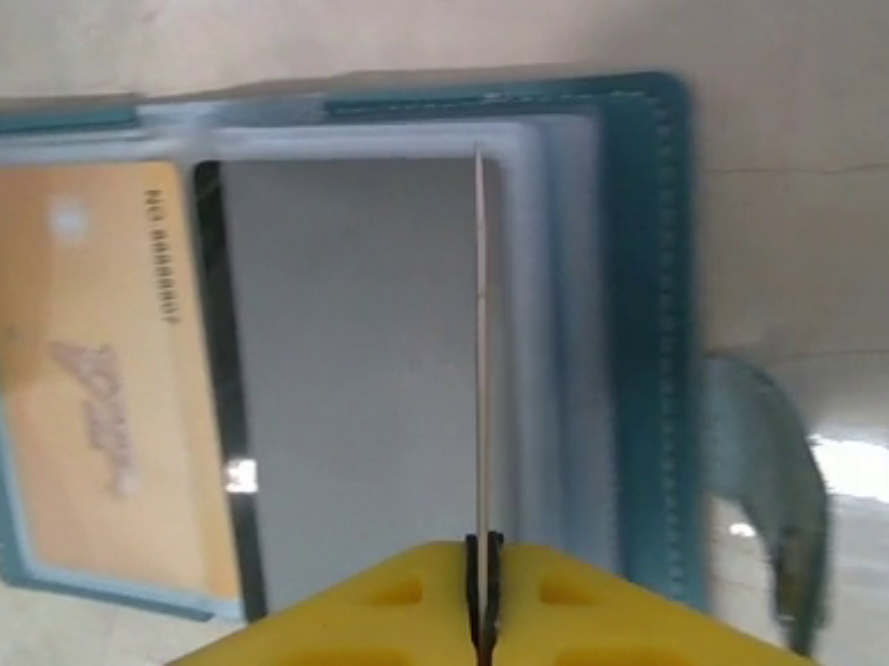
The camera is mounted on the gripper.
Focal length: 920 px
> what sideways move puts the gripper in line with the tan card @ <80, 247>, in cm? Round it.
7 cm left
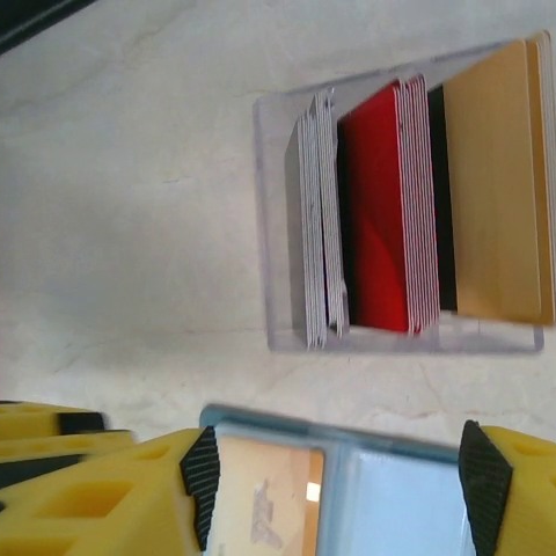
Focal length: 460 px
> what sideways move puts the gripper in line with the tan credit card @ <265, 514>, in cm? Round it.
3 cm left
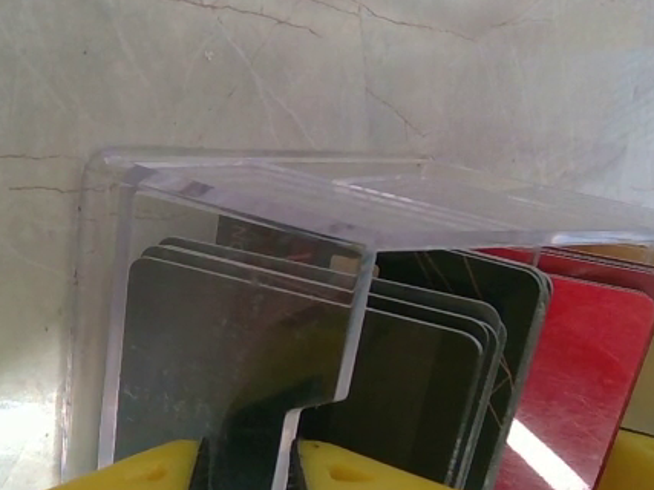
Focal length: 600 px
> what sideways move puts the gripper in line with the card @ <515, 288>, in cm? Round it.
4 cm right
